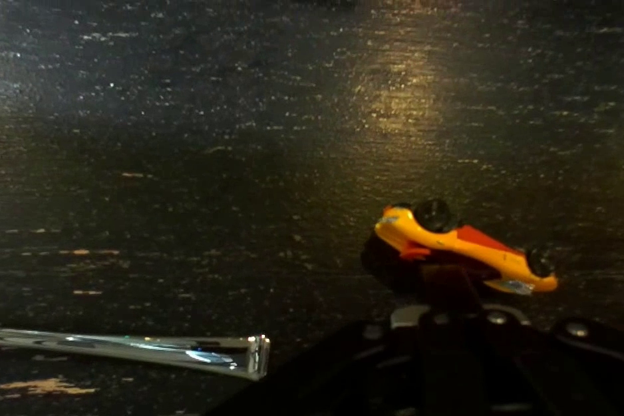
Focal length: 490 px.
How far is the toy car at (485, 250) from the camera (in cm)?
18.5
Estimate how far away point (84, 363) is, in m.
0.185
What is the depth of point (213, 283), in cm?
19.5
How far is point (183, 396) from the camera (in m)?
0.187
